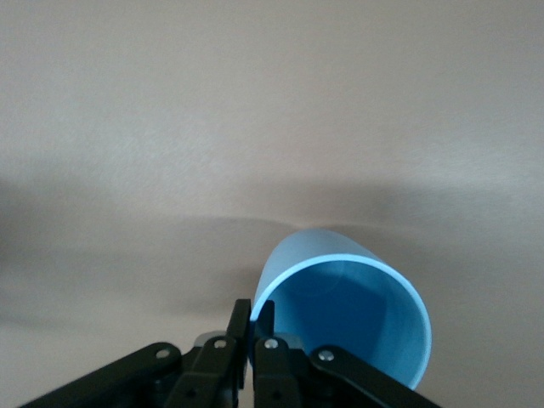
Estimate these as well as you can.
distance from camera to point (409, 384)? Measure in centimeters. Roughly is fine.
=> around 13 centimeters
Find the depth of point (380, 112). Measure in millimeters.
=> around 250 millimeters
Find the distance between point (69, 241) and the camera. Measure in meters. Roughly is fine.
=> around 0.26 meters
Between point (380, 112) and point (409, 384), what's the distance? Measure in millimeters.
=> around 189 millimeters
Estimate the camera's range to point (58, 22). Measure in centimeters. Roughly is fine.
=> around 24 centimeters
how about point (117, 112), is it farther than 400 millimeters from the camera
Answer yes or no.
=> no
